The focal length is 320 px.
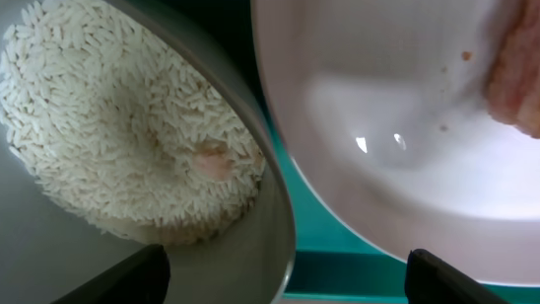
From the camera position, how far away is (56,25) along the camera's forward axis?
0.094m

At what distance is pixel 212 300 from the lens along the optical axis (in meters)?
0.111

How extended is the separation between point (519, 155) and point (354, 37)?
2.78 inches

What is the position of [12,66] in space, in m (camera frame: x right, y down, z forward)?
(-0.079, -0.026, 0.102)

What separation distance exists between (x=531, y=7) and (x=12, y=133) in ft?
0.537

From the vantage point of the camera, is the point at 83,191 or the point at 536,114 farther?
the point at 83,191

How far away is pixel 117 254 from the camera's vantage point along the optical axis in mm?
132

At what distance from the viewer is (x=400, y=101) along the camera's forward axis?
3.88 inches

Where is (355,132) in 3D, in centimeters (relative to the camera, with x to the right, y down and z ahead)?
(2.9, -0.6, 10.6)

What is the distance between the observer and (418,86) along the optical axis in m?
0.096

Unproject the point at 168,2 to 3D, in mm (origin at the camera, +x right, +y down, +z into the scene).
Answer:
(-29, -43, 94)

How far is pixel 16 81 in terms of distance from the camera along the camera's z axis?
0.343 feet

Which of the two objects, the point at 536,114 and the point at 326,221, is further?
the point at 326,221

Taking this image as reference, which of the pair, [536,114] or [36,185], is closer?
[536,114]

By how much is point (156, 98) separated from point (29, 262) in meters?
0.076

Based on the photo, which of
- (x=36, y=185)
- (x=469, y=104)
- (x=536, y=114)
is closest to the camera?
(x=536, y=114)

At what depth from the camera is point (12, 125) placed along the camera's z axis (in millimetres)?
113

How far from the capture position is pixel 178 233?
0.429ft

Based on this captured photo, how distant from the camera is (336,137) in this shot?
4.17 inches

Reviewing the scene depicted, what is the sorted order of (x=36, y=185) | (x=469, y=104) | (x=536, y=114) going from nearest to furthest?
(x=536, y=114) < (x=469, y=104) < (x=36, y=185)

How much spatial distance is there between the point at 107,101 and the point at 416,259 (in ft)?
0.346

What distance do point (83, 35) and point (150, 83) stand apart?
0.073ft

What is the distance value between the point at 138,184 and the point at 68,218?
0.114ft
